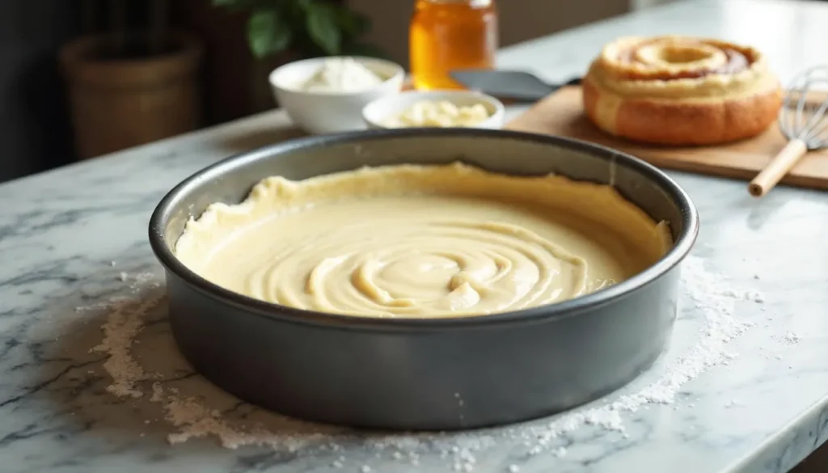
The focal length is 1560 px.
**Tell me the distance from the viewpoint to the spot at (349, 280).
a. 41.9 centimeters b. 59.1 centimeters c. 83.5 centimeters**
c. 83.5 centimeters

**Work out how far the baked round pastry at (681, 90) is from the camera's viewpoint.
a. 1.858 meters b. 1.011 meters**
b. 1.011 meters

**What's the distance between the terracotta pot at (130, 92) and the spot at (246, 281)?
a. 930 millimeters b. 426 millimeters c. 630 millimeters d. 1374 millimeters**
a. 930 millimeters

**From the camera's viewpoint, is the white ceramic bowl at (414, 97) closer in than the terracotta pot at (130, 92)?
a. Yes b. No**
a. Yes

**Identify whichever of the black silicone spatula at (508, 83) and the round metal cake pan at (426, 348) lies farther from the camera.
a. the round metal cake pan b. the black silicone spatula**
b. the black silicone spatula

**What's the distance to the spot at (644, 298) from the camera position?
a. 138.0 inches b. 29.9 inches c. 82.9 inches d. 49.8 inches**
b. 29.9 inches

